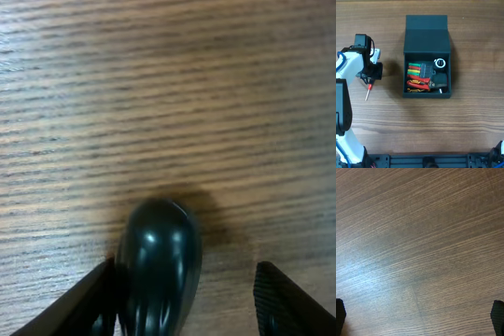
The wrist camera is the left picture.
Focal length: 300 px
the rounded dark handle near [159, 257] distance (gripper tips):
2.1 cm
